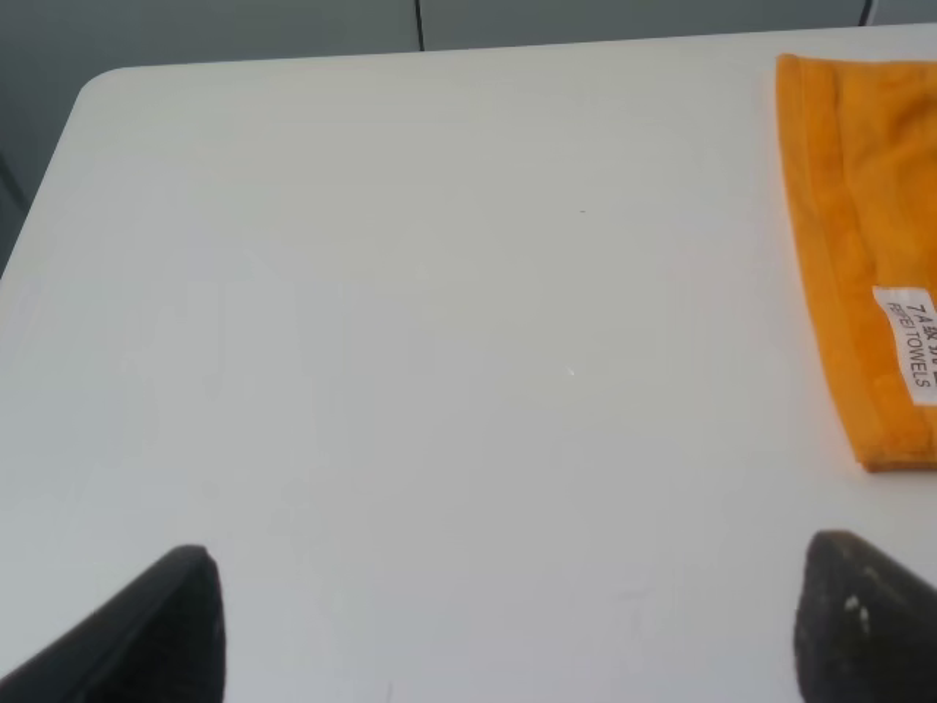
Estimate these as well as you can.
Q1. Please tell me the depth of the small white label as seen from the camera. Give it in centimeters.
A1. 47.2 centimetres

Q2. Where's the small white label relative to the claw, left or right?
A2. right

